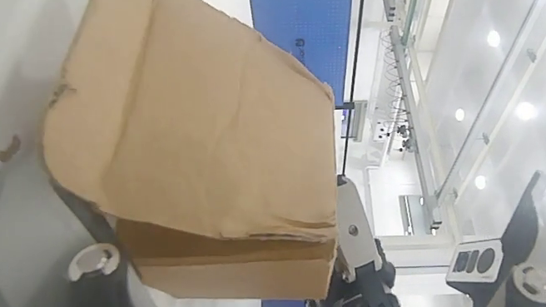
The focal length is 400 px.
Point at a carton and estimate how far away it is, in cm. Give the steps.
Position in the image: (200, 116)
Opposite edges: (69, 48), (332, 263)
Size in pixels = √((332 − 69)² + (263 − 48)²) = 340 px
Real size ≈ 8.9 cm
Depth = focal length × real size / size in pixels = 400 × 8.9 / 340 = 10.5 cm
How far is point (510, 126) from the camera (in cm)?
580.9
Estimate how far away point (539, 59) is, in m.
4.909
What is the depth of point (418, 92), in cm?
691.4
